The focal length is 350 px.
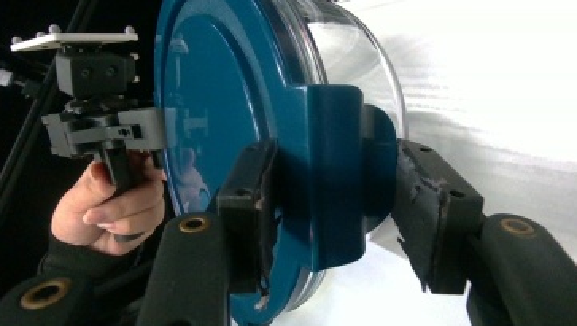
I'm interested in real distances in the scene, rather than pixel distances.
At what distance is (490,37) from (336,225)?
0.374 metres

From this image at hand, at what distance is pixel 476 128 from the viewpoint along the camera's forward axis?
336 mm

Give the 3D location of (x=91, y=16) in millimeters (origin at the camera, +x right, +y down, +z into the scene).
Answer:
(-578, -430, 1014)

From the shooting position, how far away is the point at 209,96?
0.581 ft

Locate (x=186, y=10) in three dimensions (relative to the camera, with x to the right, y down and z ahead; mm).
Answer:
(-55, -83, 187)

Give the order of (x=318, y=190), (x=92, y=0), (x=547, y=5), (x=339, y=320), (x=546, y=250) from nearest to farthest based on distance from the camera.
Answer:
(x=546, y=250), (x=318, y=190), (x=547, y=5), (x=339, y=320), (x=92, y=0)

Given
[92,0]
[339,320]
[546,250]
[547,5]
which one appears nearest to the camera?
[546,250]

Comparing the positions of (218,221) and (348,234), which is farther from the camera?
(348,234)

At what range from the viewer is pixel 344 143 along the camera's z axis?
0.297ft

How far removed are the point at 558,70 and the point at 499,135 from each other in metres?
0.077

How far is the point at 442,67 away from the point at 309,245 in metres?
0.373

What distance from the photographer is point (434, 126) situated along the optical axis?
37.3 centimetres

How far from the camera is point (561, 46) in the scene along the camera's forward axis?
0.306m

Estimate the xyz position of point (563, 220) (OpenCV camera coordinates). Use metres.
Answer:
(0.212, 0.044, 0.259)

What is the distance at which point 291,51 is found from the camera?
3.87 inches

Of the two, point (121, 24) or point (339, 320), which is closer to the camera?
point (339, 320)

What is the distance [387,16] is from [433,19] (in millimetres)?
85

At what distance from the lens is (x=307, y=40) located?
4.09 inches

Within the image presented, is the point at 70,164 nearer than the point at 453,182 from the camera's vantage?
No

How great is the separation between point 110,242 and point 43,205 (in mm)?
920

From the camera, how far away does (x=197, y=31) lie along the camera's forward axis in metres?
0.178

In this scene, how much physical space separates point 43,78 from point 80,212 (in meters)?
0.914

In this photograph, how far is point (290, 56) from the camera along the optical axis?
0.097m
